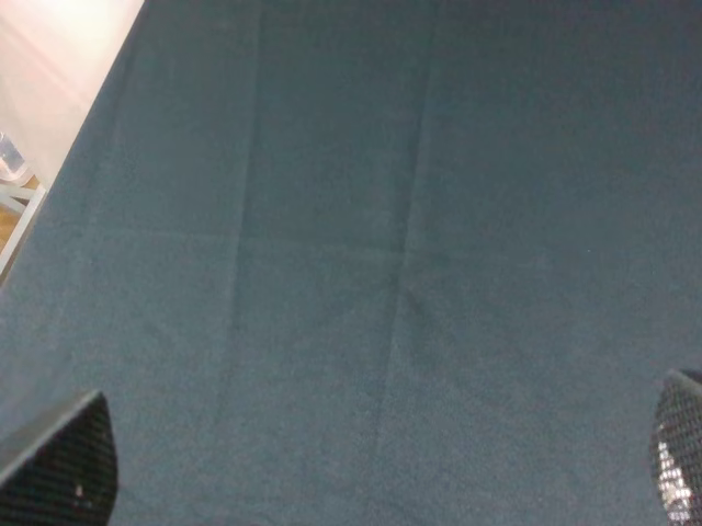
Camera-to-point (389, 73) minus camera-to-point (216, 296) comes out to 8.9 centimetres.
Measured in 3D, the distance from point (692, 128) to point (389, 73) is 20.6 centimetres.
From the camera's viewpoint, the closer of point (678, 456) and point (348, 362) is point (678, 456).
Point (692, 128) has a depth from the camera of 44.9 centimetres.
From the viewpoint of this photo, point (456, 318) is 37.8 centimetres away.
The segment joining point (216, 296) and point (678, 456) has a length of 30.6 centimetres.
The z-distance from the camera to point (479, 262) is 39.6 centimetres.
